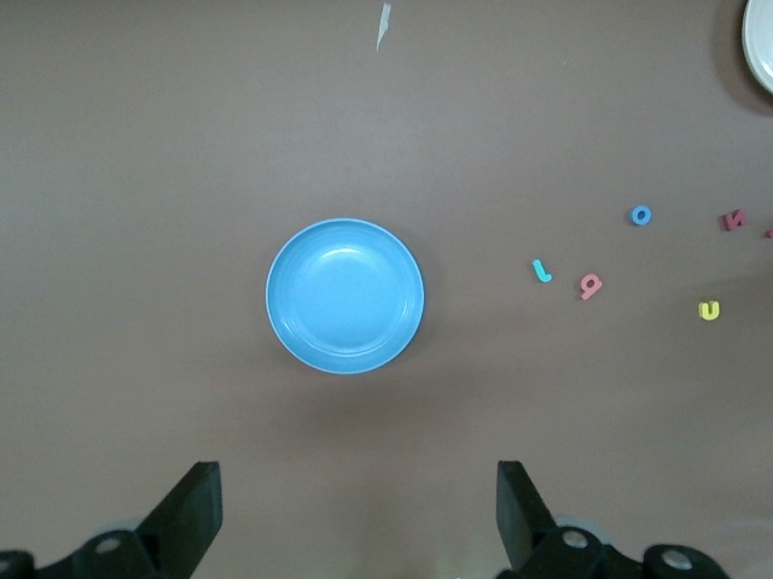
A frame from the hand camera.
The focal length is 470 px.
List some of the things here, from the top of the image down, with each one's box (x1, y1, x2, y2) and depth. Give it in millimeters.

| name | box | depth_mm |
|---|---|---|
| blue letter O | [629, 205, 652, 226] | 603 |
| red letter N | [722, 209, 746, 232] | 607 |
| blue plate | [266, 218, 424, 374] | 603 |
| yellow letter U | [699, 300, 720, 321] | 627 |

